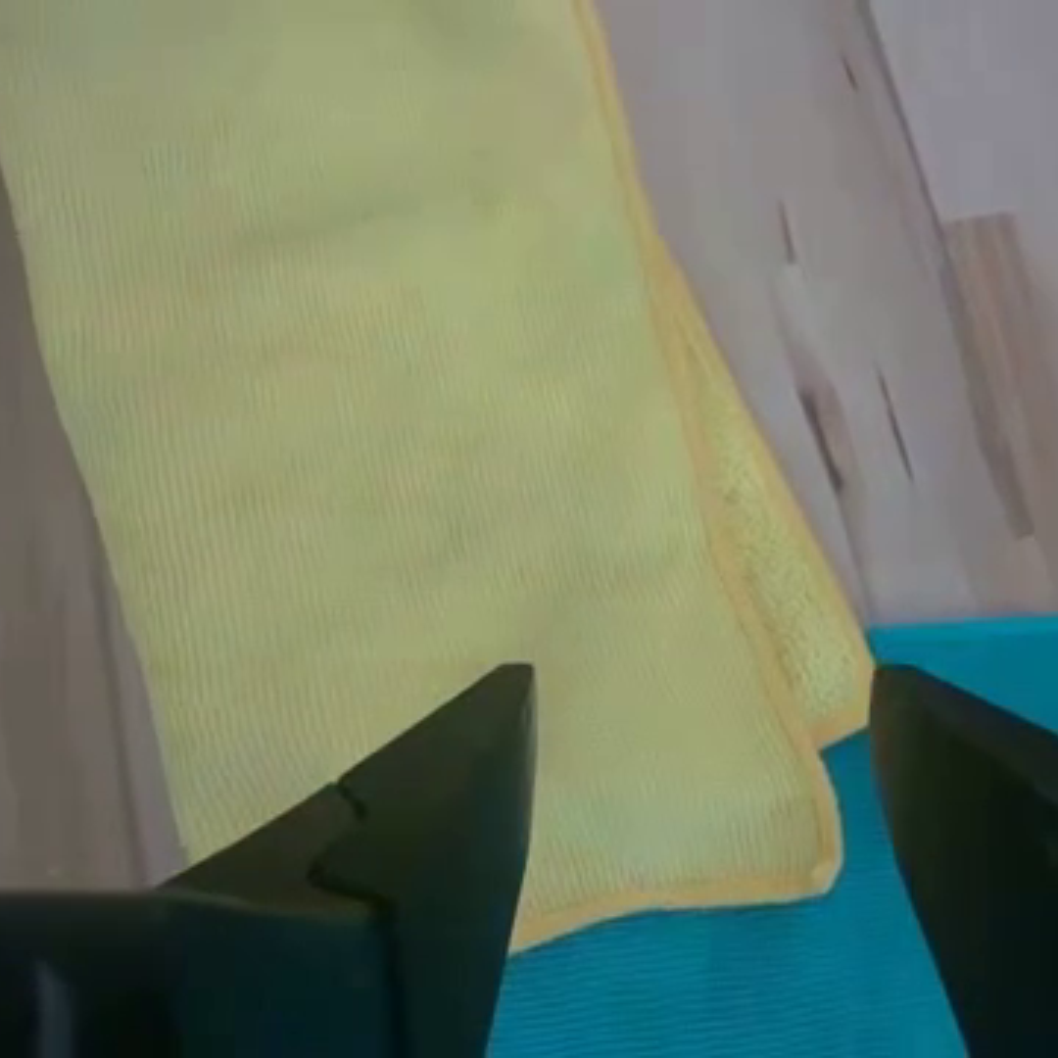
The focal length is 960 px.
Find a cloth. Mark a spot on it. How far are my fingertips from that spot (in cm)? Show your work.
Where the fingertips would meet: at (708, 699), depth ≈ 10.9 cm
Cloth: at (430, 480), depth ≈ 23.1 cm
Ahead = object depth − fingertip depth = 23.1 − 10.9 = 12.2 cm
Right of the fingertips ≈ -5.5 cm
Down from the fingertips ≈ -3.2 cm
Straight-line distance = √(ahead² + right² + down²) = √(12.2² + (-5.5)² + (-3.2)²) = 13.8 cm
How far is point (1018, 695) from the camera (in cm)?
23.9
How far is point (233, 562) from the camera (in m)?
0.220
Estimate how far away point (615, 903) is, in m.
0.215
